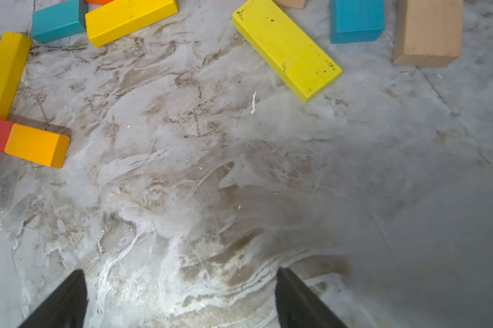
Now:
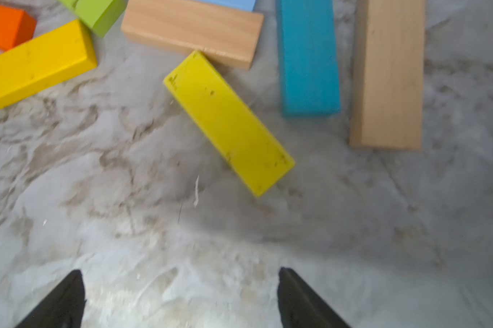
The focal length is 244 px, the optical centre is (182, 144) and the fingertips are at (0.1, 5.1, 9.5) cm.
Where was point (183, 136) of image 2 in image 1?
[244, 61]
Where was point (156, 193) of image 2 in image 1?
[219, 104]
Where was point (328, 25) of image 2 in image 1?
out of view
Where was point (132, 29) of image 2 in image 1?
out of view
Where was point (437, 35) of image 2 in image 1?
out of view
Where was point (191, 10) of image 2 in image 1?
out of view
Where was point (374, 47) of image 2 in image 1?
out of view
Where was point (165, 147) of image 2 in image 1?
[229, 70]
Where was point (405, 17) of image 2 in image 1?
out of view
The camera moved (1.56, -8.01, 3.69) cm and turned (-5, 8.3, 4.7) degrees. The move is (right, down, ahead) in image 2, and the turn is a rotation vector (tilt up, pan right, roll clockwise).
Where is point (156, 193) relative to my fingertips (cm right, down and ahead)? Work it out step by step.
Same point in image 1: (219, 104)
Lens distortion: small
With the camera's turn undone = (219, 104) rotated by (5, -8.3, -4.7) degrees = (179, 81)
Shift in y = 81 − 193 = -112 px
Pixels from centre = 81 − 144 = -63 px
Depth = (focal length × move down − pixels from centre × move ahead) / shift = (244 × (-8.01) − (-63) × 3.69) / (-112) = (-1954.44 − (-232.47)) / (-112) = -1721.97 / (-112) = 15.4 cm
Right of the camera ≈ -1.6 cm
Down from the camera ≈ 2.9 cm
Offset = (right, down, depth) − fingertips = (-1.6, 2.9, 15.4) − (0.1, 5.1, 9.5) = (-1.7, -2.2, 5.9) cm
Between the fingers? no
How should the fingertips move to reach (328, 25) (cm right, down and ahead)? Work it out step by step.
Same point in image 1: out of view, so can't triangulate
Estimated depth ≈ 14.2 cm
Right of the camera ≈ 8.6 cm
Down from the camera ≈ -6.4 cm
Offset = (right, down, depth) − fingertips = (8.6, -6.4, 14.2) − (0.1, 5.1, 9.5) = (8.5, -11.5, 4.7) cm
Between the fingers? no
